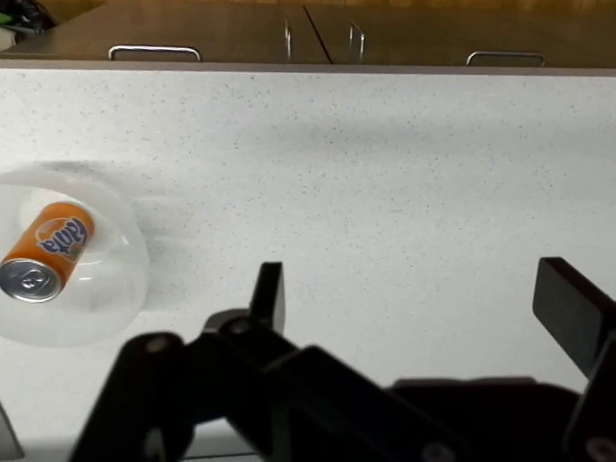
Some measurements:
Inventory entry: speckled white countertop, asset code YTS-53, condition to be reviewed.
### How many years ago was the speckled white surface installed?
The photo does not show when the surface was installed, so this cannot be determined.

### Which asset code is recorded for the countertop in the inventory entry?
YTS-53

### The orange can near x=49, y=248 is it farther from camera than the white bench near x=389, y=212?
No

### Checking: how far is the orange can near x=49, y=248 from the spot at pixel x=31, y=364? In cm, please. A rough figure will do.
29 cm

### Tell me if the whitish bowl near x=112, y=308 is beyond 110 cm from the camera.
No

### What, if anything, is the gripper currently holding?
Nothing

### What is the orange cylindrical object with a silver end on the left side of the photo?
A Fanta can

